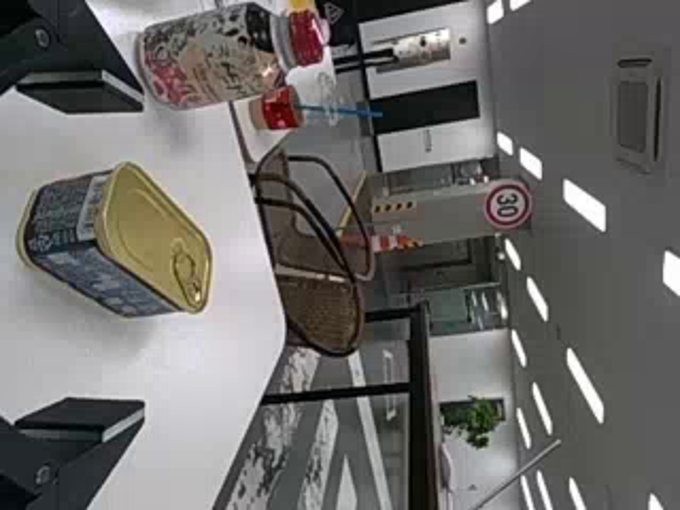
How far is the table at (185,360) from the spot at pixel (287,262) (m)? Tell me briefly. I'd say 1.442m.
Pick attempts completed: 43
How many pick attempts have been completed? 43 pick attempts have been completed.
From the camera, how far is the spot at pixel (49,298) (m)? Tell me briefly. 0.238m.
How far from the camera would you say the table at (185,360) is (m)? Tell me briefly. Roughly 0.354m.
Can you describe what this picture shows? A sideways view from a gripper shows a rectangular tin and a patterned bottle with a red cap on a white surface, with a wicker chair, a round 30 sign and ceiling lights in the background.
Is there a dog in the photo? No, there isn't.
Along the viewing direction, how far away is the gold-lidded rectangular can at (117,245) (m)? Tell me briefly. The gold-lidded rectangular can at (117,245) sits about 0.224m away.
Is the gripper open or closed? It is open.
